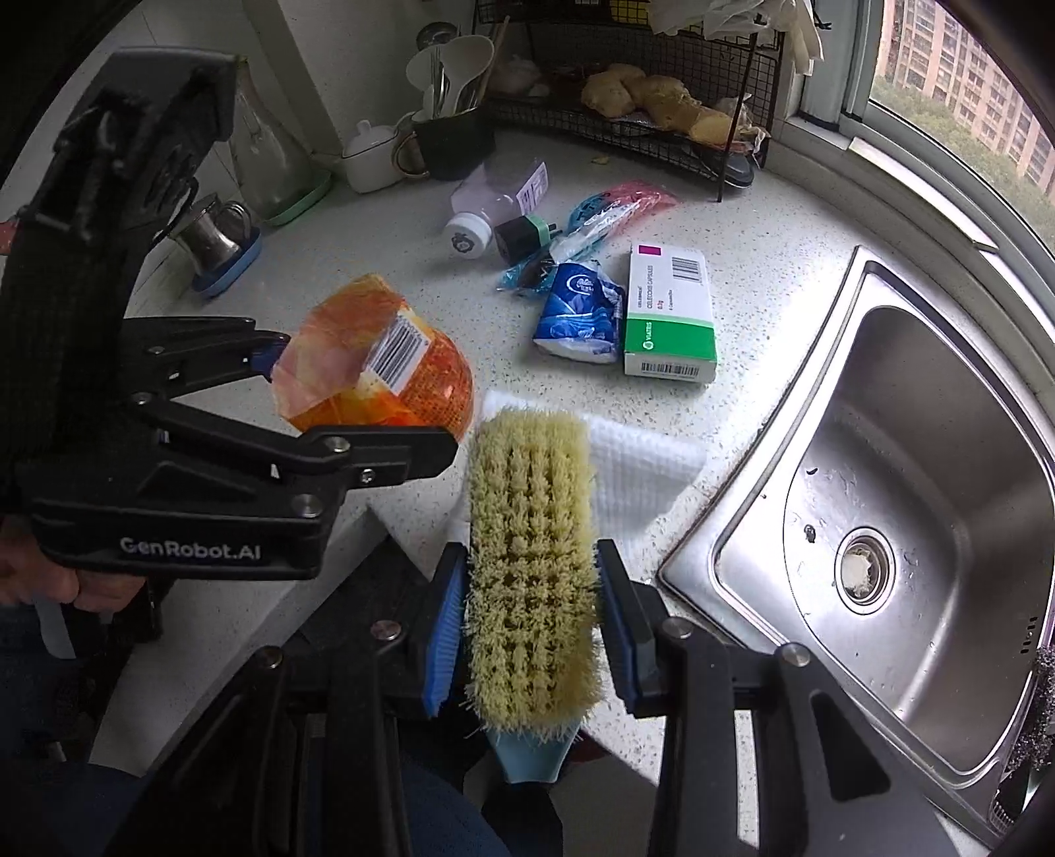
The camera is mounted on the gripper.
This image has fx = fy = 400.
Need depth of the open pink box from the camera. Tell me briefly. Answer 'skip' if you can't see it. skip
Point to a scrubbing brush. Answer 'skip' if you can't see it. column 531, row 548
